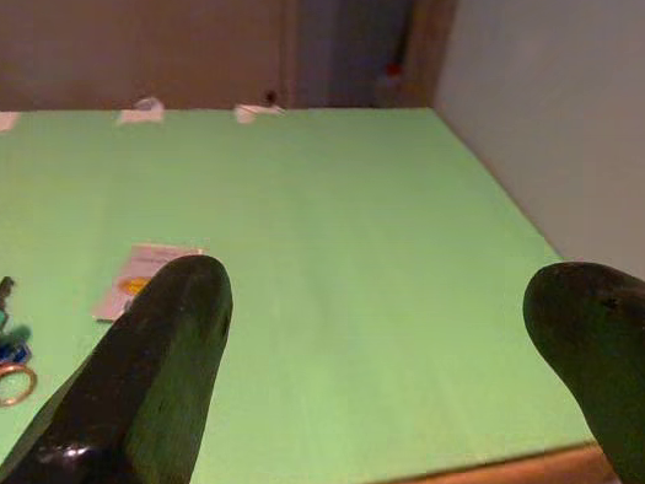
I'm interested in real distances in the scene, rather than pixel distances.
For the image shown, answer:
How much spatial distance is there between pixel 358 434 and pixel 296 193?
24.6cm

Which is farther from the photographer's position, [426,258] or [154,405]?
[426,258]

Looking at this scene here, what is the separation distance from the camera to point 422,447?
0.896 feet

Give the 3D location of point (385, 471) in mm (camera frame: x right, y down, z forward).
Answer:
(33, 122, 261)

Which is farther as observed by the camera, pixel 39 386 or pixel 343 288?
pixel 343 288

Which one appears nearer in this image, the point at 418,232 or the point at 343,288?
the point at 343,288

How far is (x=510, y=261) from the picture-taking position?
0.411m

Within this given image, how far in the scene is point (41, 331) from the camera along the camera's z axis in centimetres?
31.2

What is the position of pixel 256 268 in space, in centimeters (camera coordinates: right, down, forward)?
(-5.0, 1.9, 37.7)

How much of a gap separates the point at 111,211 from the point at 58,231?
43mm

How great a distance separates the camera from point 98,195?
1.428 feet

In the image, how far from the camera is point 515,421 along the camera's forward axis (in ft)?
0.948

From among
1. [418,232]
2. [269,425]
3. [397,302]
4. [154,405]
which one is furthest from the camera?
[418,232]

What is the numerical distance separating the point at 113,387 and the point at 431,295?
32.7cm

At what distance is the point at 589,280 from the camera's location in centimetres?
8.2

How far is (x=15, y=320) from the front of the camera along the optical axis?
316mm

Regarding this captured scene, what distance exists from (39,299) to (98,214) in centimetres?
10.2

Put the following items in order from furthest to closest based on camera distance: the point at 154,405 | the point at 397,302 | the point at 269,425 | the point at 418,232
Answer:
the point at 418,232 > the point at 397,302 > the point at 269,425 > the point at 154,405

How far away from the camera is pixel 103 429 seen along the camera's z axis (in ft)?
0.185

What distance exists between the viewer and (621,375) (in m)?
0.073

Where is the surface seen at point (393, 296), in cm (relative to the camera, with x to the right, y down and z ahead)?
(5.2, 4.0, 36.5)

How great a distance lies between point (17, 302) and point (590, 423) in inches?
13.57

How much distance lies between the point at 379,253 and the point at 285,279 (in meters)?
0.082
